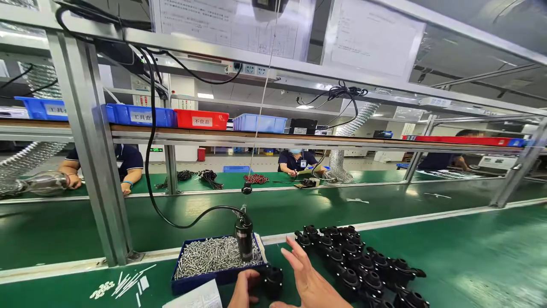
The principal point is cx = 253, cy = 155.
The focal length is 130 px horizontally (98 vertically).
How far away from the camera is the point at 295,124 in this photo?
0.623 m

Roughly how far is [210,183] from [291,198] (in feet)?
1.914

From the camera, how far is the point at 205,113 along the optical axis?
0.353 m

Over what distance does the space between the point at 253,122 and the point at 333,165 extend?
0.841m

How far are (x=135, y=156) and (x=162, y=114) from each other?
3.538ft

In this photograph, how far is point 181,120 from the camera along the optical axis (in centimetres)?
34.3

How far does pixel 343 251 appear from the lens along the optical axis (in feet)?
1.368

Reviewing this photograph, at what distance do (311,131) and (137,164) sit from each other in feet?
4.452

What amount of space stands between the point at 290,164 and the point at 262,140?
1.308 metres

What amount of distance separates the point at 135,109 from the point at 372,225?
1.070m

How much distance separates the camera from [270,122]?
38.4cm

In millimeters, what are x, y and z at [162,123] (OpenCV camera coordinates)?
(-231, -107, 338)

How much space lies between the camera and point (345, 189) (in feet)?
3.536

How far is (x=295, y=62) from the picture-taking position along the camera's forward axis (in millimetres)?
321

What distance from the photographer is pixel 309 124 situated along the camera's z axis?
2.039ft

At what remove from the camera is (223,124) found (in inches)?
14.47

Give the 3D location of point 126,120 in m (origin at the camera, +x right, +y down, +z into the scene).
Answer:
(-0.303, -0.109, 0.316)

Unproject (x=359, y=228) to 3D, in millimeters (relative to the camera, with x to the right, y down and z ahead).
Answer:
(472, 430, 600)
